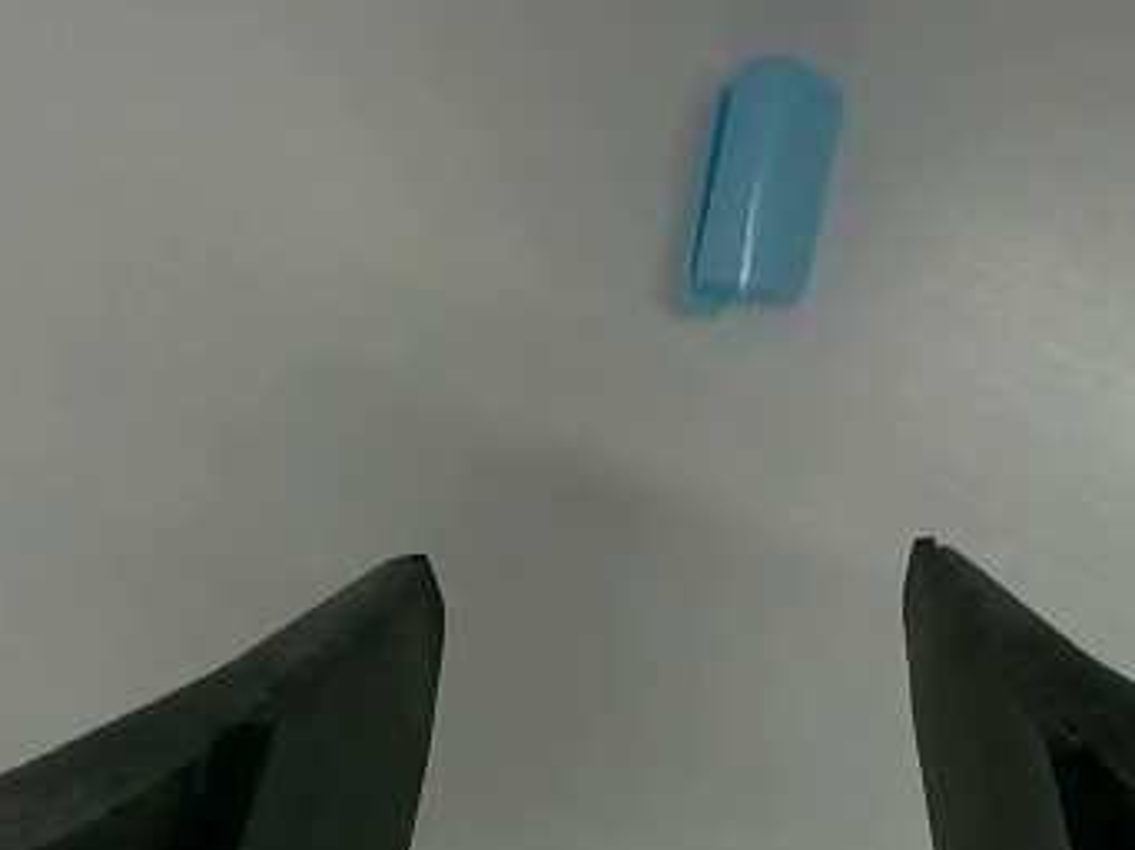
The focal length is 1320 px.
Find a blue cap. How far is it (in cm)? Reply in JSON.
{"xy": [761, 187], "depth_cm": 22.0}
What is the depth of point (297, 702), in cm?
9.8
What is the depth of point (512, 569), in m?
0.236
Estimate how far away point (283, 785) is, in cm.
9.5
